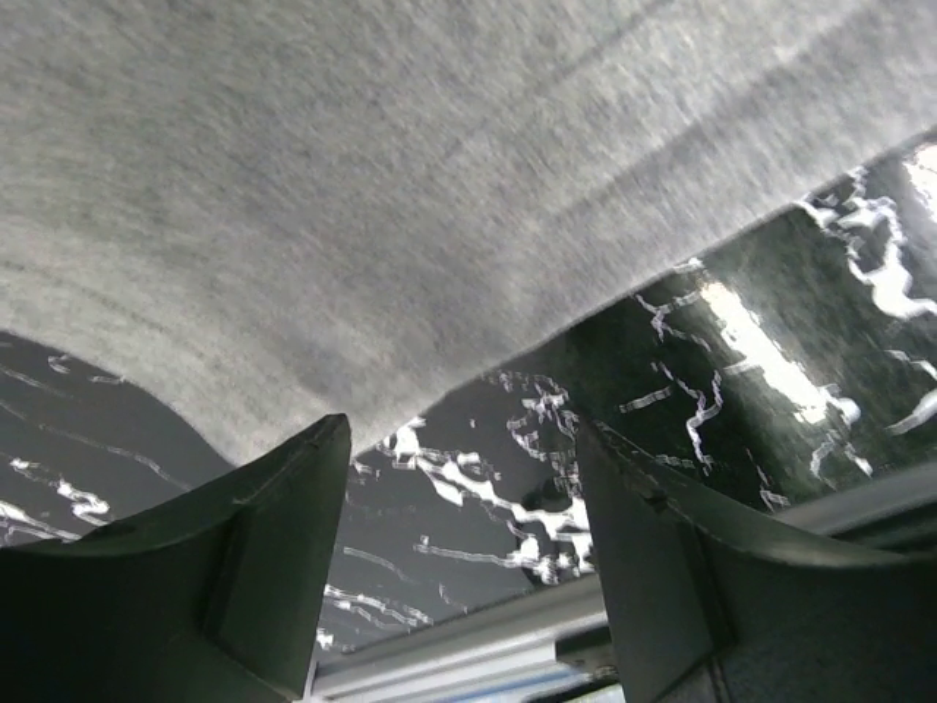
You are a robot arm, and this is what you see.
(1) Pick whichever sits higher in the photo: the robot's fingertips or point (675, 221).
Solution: Point (675, 221)
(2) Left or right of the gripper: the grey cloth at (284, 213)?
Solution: left
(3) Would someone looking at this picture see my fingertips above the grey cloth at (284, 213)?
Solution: No
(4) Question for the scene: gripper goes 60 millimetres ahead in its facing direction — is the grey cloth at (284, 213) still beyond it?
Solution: No
